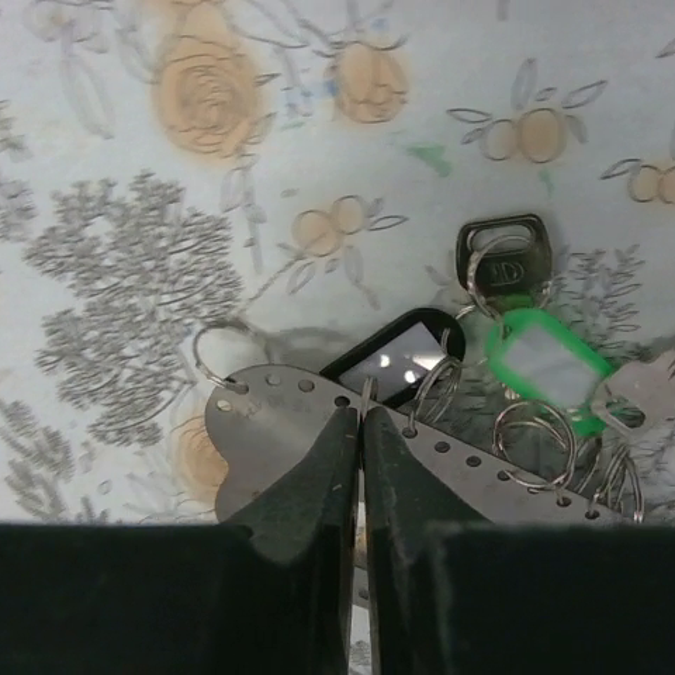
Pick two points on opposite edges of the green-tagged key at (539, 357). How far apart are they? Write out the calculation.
Real size ~ 3.4 cm
Edges: (495, 328), (593, 393)
Size in the image = sqrt((593 - 495)**2 + (393 - 328)**2) = 118 px
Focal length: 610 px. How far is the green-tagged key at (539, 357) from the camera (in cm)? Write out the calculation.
Depth = focal length * real size / size in the image = 610 * 3.4 / 118 = 17.6 cm
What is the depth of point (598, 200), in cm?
15.4
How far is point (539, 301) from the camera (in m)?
0.163
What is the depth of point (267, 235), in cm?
16.2
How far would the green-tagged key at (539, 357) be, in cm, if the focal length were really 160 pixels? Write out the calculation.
Depth = focal length * real size / size in the image = 160 * 3.4 / 118 = 4.6 cm
